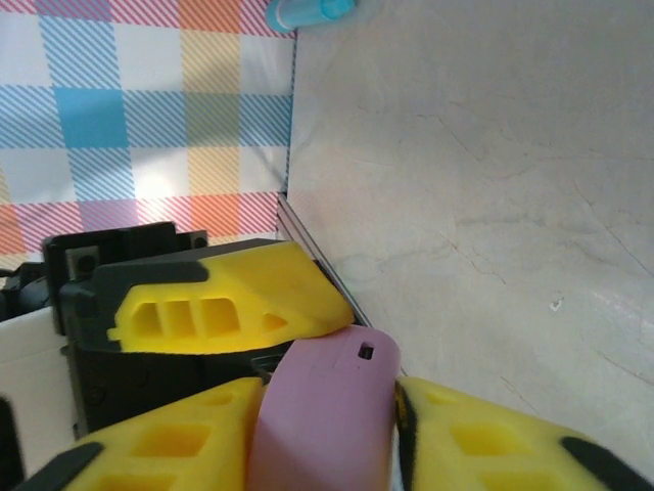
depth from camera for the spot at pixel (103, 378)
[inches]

About 5.3 inches.

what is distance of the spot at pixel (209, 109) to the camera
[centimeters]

Approximately 64.5 centimeters.

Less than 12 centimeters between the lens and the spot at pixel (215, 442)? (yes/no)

Yes.

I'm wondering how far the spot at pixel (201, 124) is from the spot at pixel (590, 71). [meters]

About 0.572 meters, straight-line.

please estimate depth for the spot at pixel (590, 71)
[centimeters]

Approximately 19.7 centimeters.

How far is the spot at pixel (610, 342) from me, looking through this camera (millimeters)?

I'd estimate 200 millimeters.

